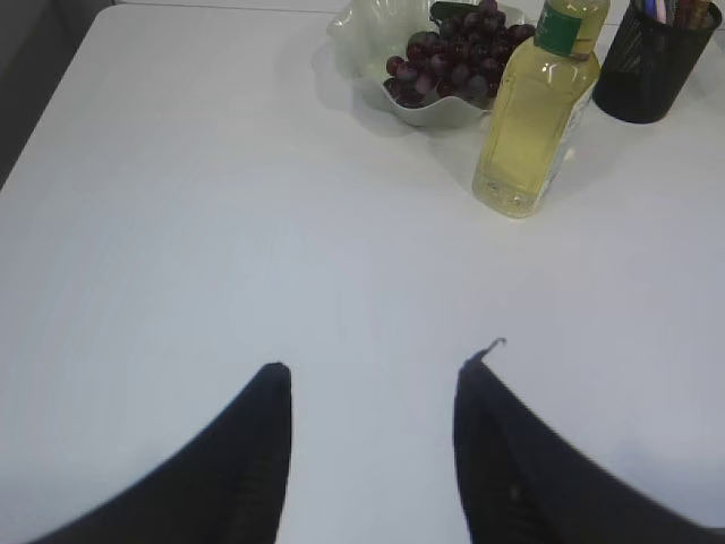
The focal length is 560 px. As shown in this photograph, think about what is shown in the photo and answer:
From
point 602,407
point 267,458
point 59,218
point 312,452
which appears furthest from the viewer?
point 59,218

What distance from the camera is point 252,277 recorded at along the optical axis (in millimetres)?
429

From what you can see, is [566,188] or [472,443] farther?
[566,188]

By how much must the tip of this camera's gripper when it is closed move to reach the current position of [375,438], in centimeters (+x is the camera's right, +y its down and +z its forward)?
(0.6, 8.7, 23.8)

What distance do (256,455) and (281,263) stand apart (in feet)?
1.160

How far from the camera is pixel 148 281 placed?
0.422 m

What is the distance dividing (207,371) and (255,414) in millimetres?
305

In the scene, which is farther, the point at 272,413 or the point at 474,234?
the point at 474,234

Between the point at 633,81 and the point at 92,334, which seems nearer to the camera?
the point at 92,334

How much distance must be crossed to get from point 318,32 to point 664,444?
531mm

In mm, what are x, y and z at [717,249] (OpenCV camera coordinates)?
(295, -3, 468)

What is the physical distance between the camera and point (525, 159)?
17.10 inches

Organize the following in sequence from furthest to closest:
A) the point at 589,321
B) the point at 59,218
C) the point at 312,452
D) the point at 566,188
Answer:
the point at 566,188
the point at 59,218
the point at 589,321
the point at 312,452

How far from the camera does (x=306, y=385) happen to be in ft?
1.239

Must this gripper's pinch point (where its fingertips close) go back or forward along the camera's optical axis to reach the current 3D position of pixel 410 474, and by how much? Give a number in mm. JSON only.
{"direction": "forward", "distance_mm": 226}

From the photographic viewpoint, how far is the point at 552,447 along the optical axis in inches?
3.31

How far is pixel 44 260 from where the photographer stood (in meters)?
0.429

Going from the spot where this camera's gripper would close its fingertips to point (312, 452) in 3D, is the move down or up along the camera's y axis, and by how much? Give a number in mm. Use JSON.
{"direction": "down", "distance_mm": 94}

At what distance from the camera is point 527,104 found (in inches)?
15.81

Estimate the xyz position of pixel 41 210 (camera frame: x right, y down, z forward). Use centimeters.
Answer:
(-26.3, -3.5, 46.0)

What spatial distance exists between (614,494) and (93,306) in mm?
405

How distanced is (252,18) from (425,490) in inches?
21.58

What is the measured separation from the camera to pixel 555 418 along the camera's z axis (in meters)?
0.372

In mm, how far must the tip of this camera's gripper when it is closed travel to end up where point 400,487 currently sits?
248

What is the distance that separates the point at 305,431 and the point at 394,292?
12.4 centimetres

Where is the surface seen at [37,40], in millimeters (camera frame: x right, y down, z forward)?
(-675, -442, 1168)

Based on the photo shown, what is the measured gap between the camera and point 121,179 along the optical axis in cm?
48.5
